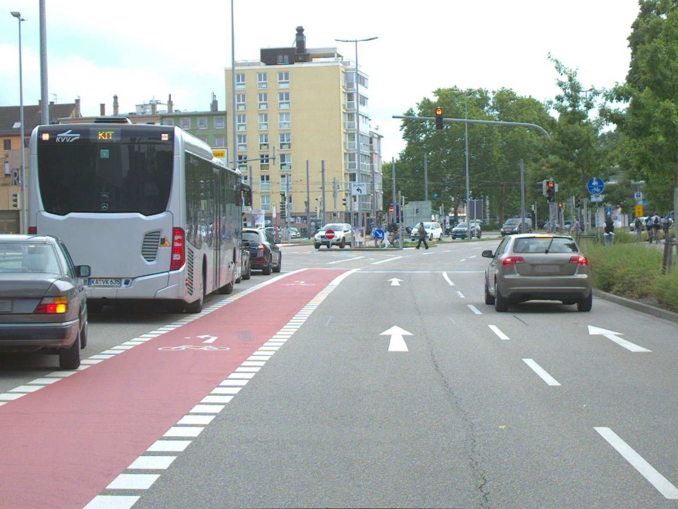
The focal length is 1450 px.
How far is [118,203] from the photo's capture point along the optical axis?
23.1 metres

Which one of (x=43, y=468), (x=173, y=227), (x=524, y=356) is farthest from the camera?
(x=173, y=227)

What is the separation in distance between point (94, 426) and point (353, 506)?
12.1 feet

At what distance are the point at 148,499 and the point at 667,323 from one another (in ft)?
54.4

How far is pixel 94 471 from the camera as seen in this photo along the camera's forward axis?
906 cm

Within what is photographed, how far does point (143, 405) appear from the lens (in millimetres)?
12440

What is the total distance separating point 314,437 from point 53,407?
9.04ft

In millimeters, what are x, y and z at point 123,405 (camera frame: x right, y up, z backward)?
(-1841, -1282, -12416)

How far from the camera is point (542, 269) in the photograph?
25.6 m

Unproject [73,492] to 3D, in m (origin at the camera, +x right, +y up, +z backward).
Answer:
(-1.53, -1.36, -8.37)

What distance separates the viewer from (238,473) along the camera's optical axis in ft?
29.5

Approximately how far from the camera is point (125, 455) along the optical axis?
9.65m

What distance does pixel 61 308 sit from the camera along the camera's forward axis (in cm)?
1444

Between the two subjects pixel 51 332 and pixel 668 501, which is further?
pixel 51 332

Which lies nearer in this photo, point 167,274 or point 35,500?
point 35,500

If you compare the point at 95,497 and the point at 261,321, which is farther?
the point at 261,321

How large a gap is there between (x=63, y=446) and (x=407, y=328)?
12.7 meters

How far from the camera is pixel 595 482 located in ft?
29.0

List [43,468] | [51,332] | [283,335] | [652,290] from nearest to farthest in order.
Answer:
[43,468]
[51,332]
[283,335]
[652,290]

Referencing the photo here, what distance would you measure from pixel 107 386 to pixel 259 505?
6267mm

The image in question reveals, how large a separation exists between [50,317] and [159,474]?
564 centimetres

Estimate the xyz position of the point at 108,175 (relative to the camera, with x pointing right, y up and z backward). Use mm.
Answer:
(-3657, 1247, -23048)

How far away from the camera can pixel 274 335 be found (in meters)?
20.6
